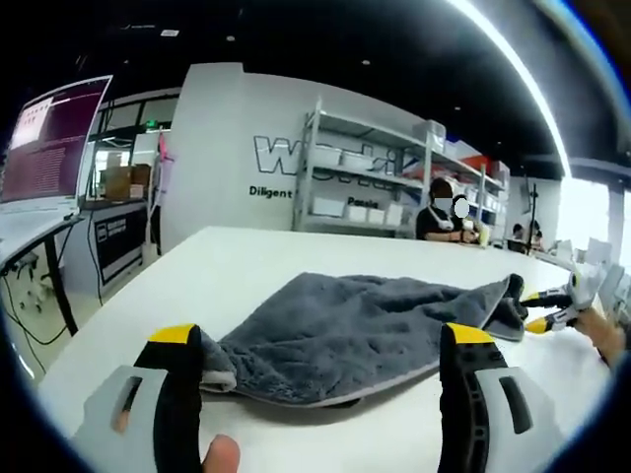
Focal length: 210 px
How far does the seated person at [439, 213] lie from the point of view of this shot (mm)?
It's 1558 millimetres away.
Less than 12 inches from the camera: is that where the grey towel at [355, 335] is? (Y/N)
Y
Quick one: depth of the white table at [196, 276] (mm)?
It's about 355 millimetres away.
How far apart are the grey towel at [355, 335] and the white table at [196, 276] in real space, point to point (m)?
Best guess: 0.319 metres.
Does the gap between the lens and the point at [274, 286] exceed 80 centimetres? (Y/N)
N
